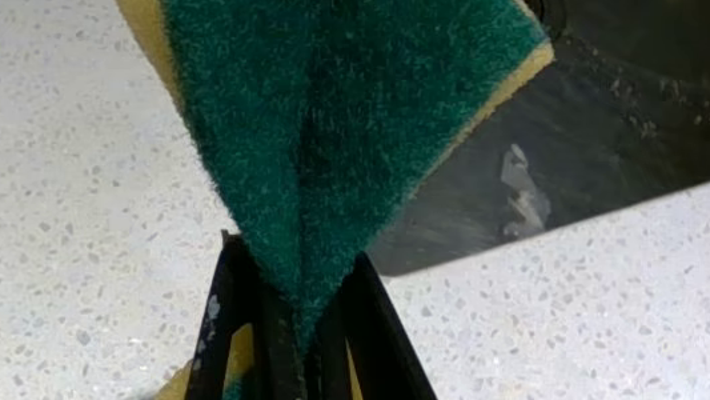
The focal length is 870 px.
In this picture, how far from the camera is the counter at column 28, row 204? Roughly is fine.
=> approx. 31 cm
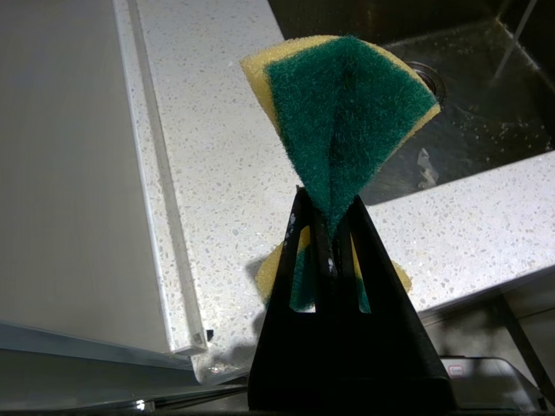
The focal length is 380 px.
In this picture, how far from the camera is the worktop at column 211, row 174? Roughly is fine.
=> approx. 33 cm
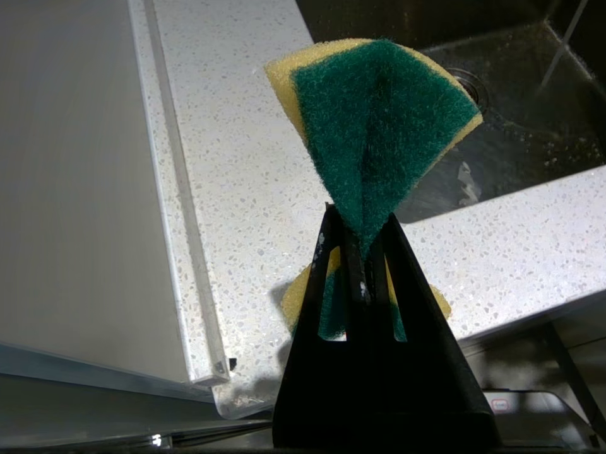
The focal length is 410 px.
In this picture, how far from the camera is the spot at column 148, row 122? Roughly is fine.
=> approx. 30 cm
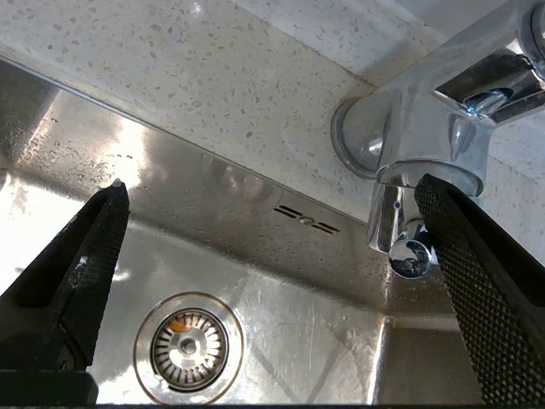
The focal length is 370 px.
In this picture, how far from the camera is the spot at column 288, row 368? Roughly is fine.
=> approx. 39 cm
